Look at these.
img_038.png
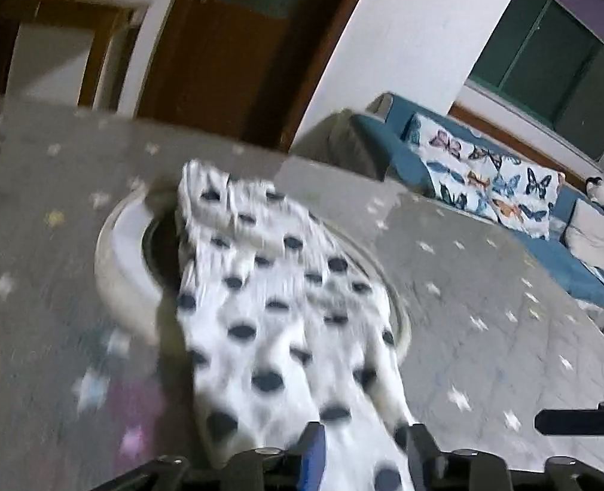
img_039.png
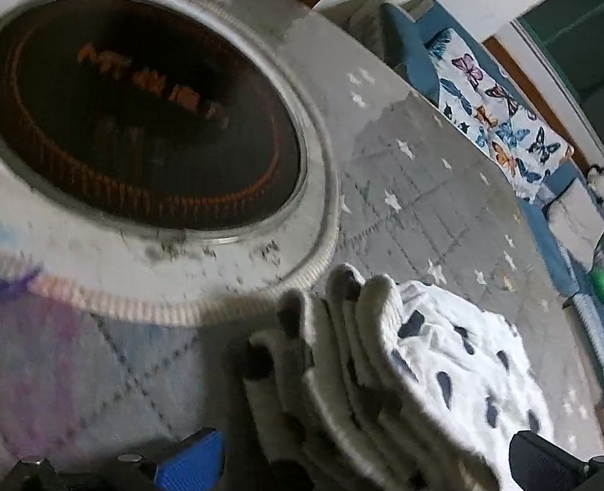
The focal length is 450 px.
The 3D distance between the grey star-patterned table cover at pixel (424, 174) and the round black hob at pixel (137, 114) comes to 0.31 metres.
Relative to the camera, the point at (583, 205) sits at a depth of 2.61 metres.
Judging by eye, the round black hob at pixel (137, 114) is 0.23 metres from the camera.
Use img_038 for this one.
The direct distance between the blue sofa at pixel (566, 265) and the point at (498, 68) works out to 1.67 metres.
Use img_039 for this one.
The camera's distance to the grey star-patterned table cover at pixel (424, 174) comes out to 0.46 metres.
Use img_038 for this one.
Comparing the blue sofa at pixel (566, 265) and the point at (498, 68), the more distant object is the point at (498, 68).
